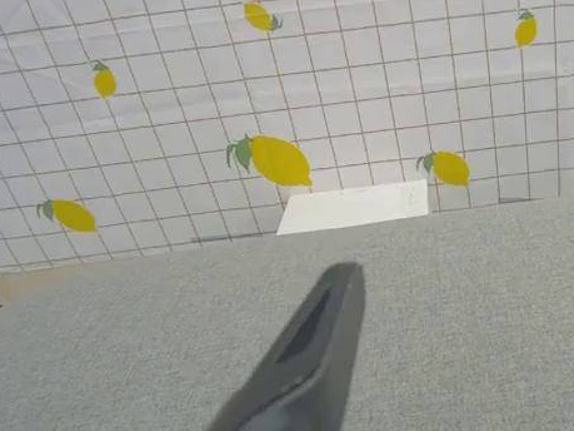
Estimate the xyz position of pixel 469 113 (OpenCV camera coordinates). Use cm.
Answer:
(26.6, -15.6, 87.9)

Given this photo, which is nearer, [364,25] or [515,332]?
[515,332]

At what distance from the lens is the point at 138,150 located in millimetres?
1003

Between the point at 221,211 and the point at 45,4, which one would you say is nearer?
the point at 45,4

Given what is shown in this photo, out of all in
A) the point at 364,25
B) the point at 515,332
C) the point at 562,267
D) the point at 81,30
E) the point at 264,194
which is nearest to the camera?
the point at 515,332

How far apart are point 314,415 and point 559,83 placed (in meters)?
0.875

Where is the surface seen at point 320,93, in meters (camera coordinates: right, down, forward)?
(0.050, -0.178, 0.906)

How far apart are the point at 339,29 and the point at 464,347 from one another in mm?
644

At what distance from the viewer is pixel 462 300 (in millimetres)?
333

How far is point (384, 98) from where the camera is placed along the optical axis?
89.3 centimetres

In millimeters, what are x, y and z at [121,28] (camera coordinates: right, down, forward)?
(-211, -251, 909)

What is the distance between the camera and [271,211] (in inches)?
40.18

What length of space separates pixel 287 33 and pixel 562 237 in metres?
0.596

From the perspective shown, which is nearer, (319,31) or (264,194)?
(319,31)

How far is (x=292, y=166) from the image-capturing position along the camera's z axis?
97.4 cm

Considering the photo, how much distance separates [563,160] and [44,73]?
758 millimetres

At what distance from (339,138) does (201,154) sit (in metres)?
0.207

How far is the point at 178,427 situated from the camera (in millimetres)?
315

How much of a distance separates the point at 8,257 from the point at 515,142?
0.845 m

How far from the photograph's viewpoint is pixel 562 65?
2.684 ft

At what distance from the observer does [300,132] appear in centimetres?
94.3

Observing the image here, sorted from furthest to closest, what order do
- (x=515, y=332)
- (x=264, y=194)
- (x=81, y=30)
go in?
(x=264, y=194)
(x=81, y=30)
(x=515, y=332)

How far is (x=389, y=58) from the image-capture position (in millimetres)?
861
